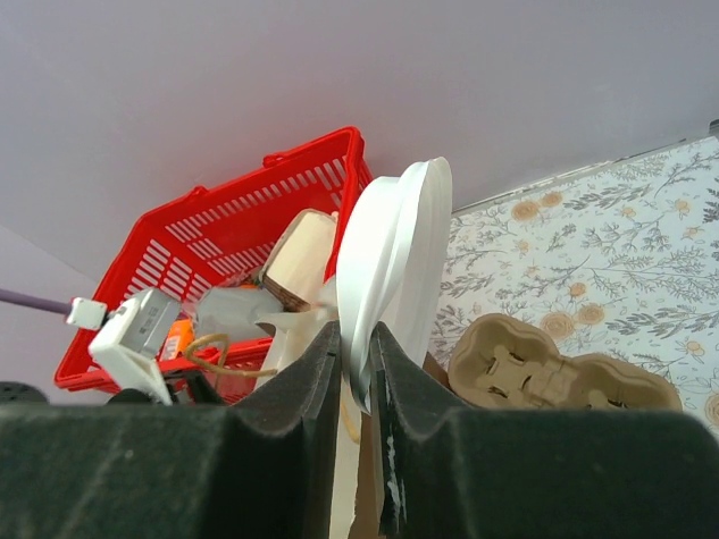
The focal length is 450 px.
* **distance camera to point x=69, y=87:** 63 centimetres
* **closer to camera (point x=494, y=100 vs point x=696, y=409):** point x=696, y=409
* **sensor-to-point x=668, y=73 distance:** 55 centimetres
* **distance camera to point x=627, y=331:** 50 centimetres
